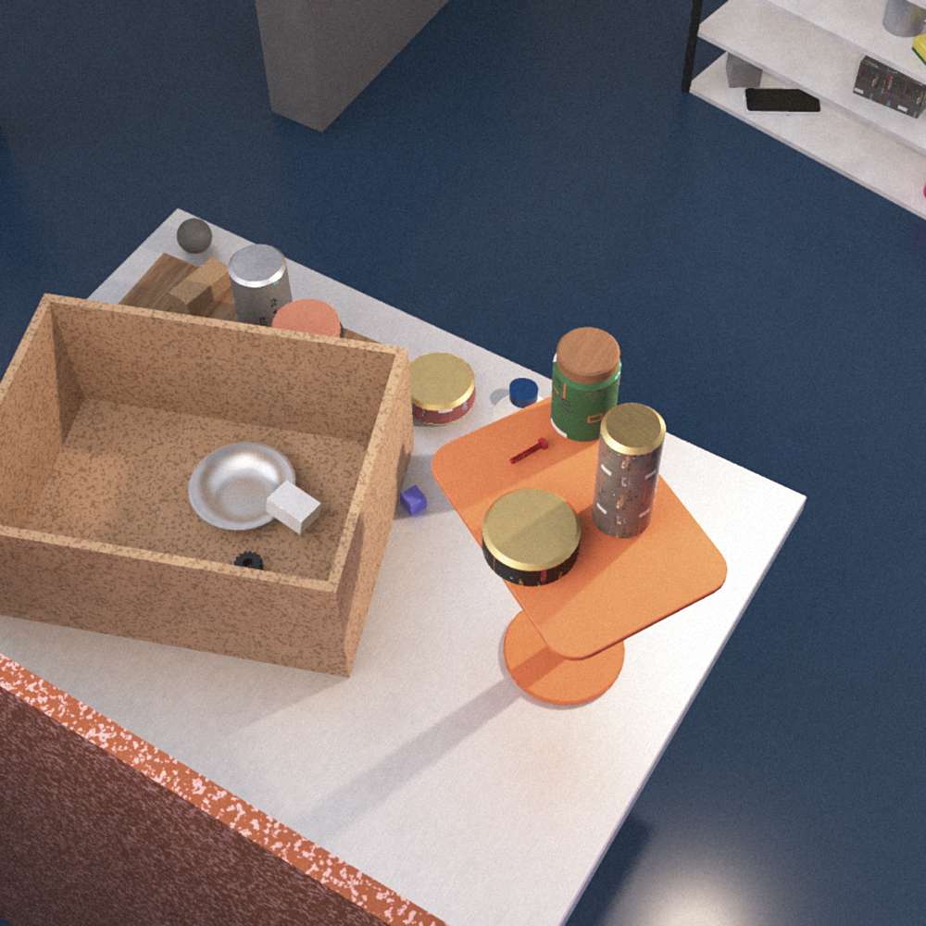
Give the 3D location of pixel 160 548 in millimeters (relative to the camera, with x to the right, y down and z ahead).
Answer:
(-326, 92, 1610)

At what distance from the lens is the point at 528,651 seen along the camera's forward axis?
1.526 meters

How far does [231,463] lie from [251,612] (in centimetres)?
26.3

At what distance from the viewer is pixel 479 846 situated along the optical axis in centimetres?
141.5

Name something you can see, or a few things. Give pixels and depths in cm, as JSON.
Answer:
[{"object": "bowl", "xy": [238, 484], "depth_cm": 165.2}, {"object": "cube", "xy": [413, 500], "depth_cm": 162.1}]

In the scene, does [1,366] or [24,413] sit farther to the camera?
[1,366]

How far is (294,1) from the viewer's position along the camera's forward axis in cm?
273.0

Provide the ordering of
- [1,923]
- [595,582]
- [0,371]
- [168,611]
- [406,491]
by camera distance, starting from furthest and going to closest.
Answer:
[0,371] > [1,923] > [406,491] > [168,611] > [595,582]

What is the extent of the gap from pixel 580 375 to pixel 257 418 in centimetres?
52.2

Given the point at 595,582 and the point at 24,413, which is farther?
the point at 24,413

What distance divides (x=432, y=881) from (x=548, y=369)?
53.14 inches

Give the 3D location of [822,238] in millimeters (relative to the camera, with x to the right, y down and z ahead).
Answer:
(672, -419, 2787)

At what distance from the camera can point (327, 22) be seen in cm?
280.5

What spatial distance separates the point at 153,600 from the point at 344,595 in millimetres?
197

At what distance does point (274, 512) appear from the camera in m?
1.589

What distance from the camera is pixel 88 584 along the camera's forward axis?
147.1cm

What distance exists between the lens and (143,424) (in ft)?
5.603

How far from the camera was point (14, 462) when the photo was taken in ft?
5.152
